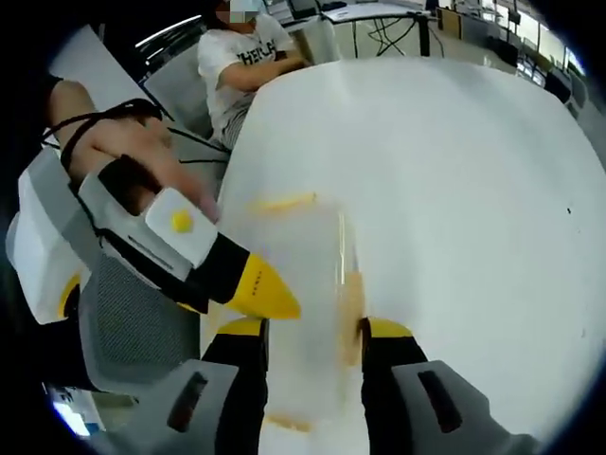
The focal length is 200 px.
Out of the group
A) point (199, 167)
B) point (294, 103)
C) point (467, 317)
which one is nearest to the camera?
point (467, 317)

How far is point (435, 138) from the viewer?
8.84 inches

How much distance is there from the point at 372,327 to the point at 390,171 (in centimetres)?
19.4

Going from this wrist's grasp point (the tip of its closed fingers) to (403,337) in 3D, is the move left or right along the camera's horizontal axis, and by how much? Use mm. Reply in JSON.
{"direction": "right", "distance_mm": 34}

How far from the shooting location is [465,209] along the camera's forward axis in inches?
7.07

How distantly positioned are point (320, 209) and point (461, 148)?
0.736ft

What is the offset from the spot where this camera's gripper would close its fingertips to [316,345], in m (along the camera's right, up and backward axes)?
(-0.004, -0.061, -0.051)

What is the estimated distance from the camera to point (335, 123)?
28.6 cm

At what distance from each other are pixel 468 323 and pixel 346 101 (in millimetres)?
378

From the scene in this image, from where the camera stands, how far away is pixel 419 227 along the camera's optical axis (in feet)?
0.628

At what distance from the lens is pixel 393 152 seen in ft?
0.773

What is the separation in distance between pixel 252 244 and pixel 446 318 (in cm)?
23.8

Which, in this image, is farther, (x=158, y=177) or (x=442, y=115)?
(x=442, y=115)

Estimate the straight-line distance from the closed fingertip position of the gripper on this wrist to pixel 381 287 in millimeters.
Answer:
80

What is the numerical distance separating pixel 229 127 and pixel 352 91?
1.664 feet

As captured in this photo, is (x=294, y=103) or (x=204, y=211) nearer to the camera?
(x=204, y=211)

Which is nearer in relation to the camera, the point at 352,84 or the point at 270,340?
the point at 270,340

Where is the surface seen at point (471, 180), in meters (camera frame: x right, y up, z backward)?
(0.205, 0.063, -0.188)

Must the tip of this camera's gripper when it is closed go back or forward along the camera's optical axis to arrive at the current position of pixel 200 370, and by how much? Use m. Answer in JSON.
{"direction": "back", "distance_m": 0.078}

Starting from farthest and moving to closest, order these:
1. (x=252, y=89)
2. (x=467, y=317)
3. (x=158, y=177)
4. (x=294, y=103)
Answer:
(x=252, y=89), (x=294, y=103), (x=467, y=317), (x=158, y=177)

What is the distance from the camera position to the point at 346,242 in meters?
0.211

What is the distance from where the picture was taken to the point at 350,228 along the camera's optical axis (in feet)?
0.704

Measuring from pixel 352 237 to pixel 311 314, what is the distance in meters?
0.091

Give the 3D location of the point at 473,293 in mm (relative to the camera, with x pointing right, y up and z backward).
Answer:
(168, -65, -147)

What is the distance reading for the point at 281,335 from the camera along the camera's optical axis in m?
0.192

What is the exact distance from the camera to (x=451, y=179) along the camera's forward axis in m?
0.198

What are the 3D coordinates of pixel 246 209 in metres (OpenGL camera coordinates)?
(-0.088, 0.029, -0.270)
